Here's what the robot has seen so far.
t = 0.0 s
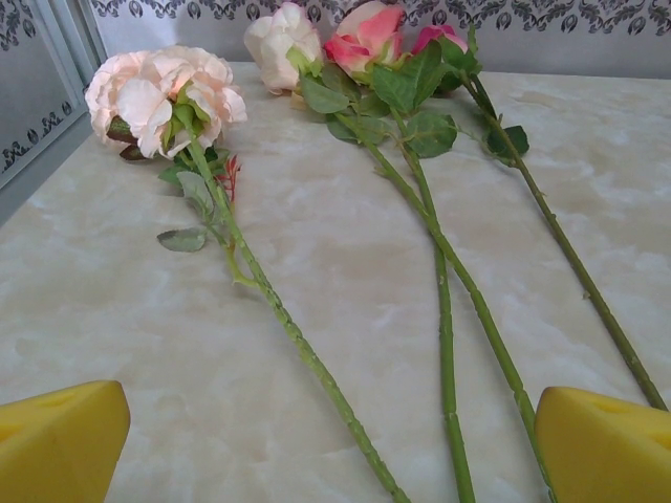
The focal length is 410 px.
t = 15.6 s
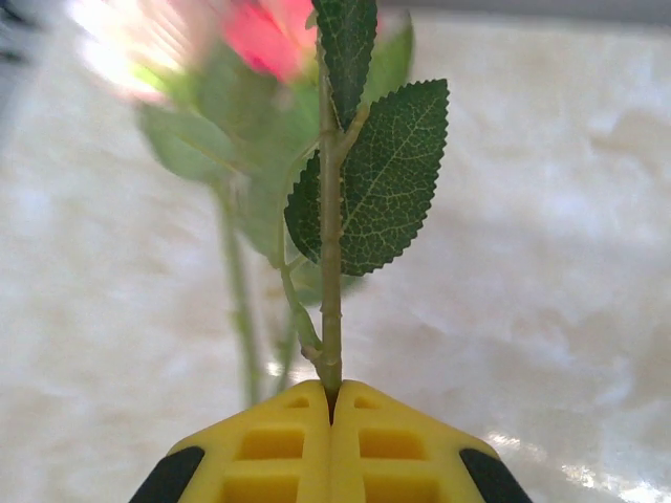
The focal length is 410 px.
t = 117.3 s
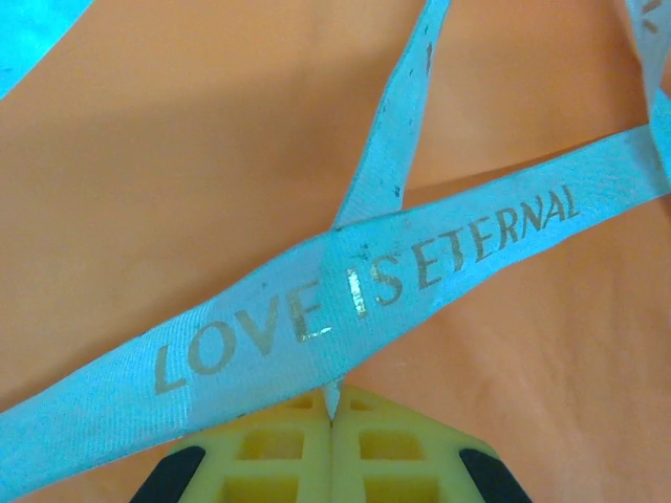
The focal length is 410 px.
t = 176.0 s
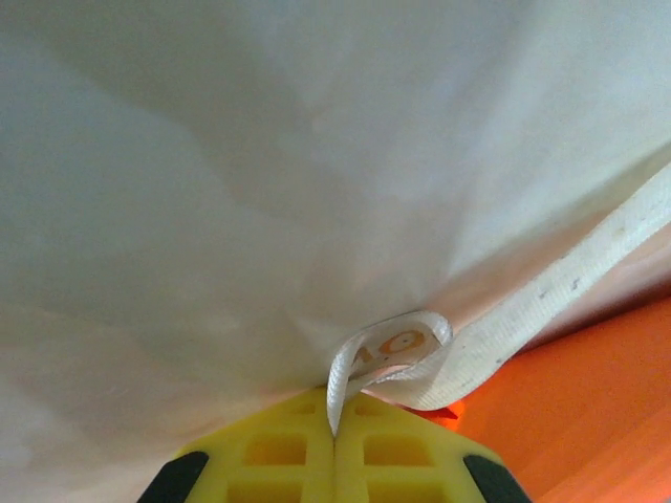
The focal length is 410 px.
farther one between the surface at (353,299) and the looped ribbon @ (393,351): the looped ribbon @ (393,351)
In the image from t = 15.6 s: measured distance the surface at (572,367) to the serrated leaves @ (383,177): 13.5cm
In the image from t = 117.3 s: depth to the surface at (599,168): 13.5cm
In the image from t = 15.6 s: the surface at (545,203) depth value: 18.9cm
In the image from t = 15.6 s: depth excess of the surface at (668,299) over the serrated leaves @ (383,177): 7.2cm
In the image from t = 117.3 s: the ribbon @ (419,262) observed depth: 11.7cm
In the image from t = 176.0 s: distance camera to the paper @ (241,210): 3.9cm
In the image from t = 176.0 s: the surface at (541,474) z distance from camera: 10.3cm
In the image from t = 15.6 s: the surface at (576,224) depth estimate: 18.4cm
